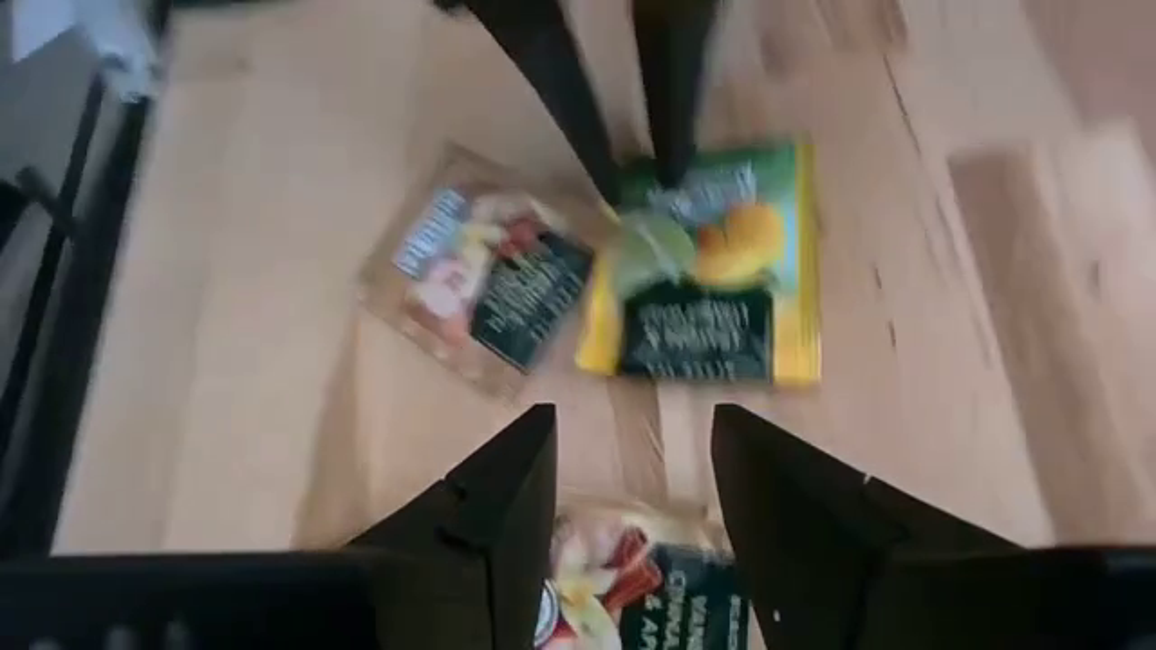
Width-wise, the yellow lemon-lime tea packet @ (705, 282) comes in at 66 mm.
